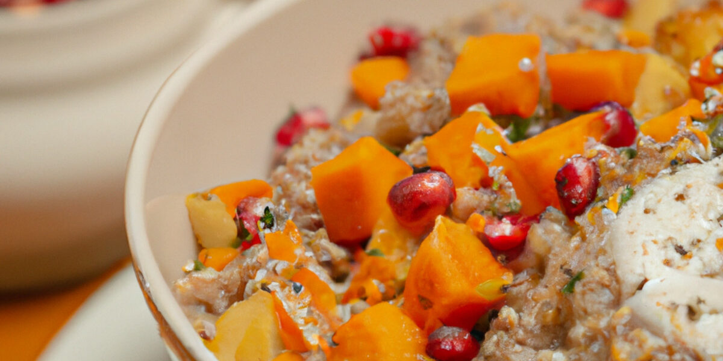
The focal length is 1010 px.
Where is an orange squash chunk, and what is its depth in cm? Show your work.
Location: (452, 278)
Opposite edges: (429, 333), (471, 230)
Size in the image = √((471 - 429)² + (333 - 230)²) = 111 px
Actual size ≈ 1.5 cm
Distance = focal length × actual size / size in the image = 1010 × 1.5 / 111 = 13.6 cm
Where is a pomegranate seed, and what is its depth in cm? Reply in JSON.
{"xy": [420, 198], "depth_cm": 14.6}
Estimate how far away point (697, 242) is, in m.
0.129
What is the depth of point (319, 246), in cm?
15.2
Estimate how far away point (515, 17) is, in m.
0.183
